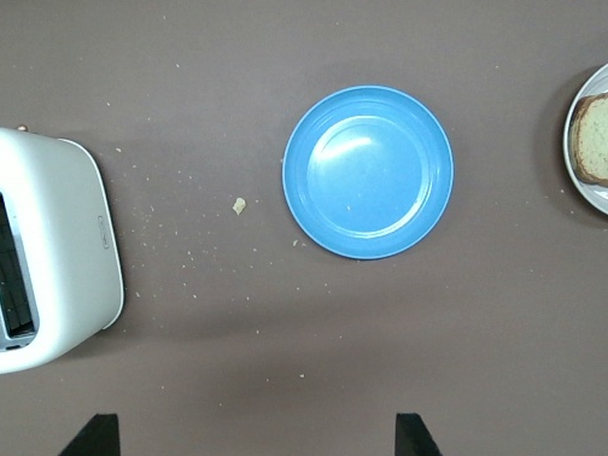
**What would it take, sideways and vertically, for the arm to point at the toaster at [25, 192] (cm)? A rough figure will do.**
left: 22 cm, then up: 9 cm

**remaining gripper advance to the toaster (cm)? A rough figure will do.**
25 cm

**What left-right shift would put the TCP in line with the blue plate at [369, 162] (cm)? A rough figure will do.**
right: 11 cm

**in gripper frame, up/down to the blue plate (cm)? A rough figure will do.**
up: 13 cm

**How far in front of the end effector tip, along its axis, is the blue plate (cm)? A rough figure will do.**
40 cm

